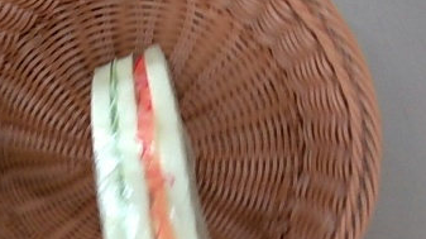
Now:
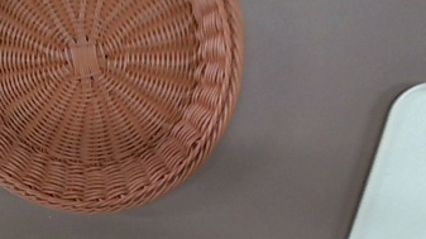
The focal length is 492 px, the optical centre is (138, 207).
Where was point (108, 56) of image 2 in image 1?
hidden
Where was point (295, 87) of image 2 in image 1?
out of view
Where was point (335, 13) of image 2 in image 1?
out of view
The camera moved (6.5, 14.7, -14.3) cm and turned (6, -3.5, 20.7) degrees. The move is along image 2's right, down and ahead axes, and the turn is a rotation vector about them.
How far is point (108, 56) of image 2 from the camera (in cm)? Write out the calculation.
Same point in image 1: hidden, so can't triangulate
Depth by eye ≈ 49.0 cm
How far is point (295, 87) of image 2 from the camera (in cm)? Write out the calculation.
Same point in image 1: out of view, so can't triangulate
Depth by eye ≈ 49.6 cm
